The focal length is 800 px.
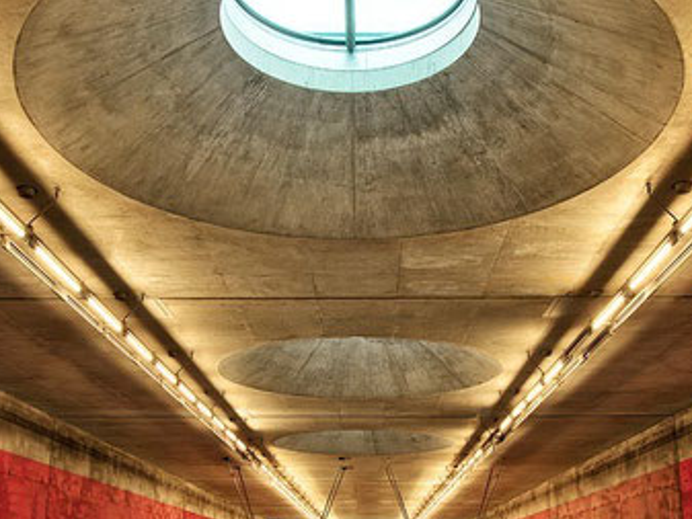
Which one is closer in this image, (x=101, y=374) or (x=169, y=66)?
(x=169, y=66)

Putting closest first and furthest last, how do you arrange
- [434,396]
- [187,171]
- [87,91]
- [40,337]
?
[87,91], [187,171], [40,337], [434,396]

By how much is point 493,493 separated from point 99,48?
83.0ft

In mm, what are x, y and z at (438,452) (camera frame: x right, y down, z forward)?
(2412, 5059, 20344)

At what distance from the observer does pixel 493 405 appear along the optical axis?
14.7 meters

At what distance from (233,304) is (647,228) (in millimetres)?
4581

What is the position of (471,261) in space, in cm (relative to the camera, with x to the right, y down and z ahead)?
(123, 4, 785)

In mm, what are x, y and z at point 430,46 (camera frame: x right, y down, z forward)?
(720, -1799, 7002)

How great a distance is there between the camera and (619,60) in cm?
554

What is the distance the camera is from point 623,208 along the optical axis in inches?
276

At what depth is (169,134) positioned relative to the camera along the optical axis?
22.1 feet

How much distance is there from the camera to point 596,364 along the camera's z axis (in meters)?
11.4

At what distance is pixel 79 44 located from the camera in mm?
5475

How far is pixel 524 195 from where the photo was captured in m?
6.89

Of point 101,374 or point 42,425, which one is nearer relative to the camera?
point 101,374

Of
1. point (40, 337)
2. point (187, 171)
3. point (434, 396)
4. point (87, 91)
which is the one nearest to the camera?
point (87, 91)

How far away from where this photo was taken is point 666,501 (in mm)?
14509

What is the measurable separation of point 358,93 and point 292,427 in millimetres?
11554

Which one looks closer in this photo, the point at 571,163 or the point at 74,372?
the point at 571,163

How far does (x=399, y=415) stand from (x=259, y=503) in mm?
17603

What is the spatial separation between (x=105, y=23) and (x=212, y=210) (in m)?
2.01

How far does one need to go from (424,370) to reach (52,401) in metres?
6.47

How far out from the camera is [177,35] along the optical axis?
20.5ft
